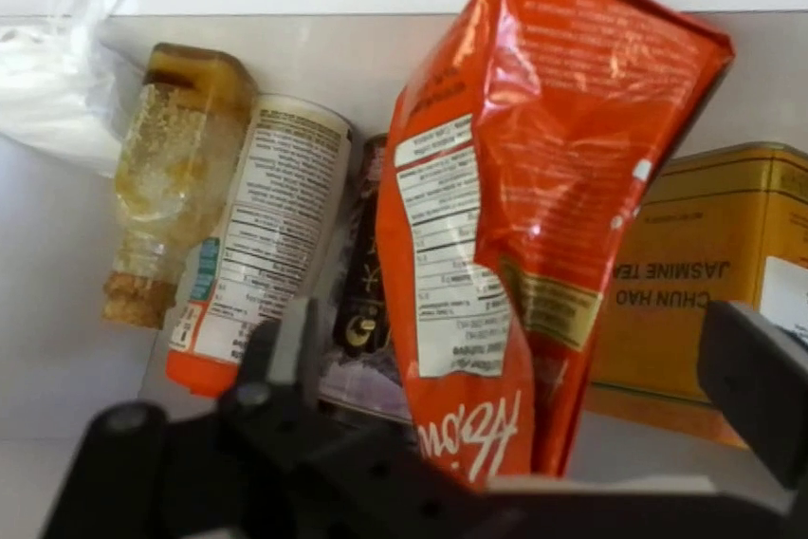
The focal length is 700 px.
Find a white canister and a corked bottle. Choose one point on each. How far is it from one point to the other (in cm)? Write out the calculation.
White canister: pixel (274, 218), depth ≈ 32.2 cm
Corked bottle: pixel (179, 181), depth ≈ 29.4 cm
Gap in the image plane ≈ 3.9 cm
Depth gap = 32.2 - 29.4 = 2.8 cm
Distance = √(gap in the image plane² + depth gap²) = √(3.9² + 2.8²) = 4.8 cm
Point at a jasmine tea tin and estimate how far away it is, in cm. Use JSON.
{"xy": [687, 285], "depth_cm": 27.1}
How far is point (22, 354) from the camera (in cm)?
38.8
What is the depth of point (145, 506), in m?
0.089
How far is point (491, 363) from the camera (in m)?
0.177
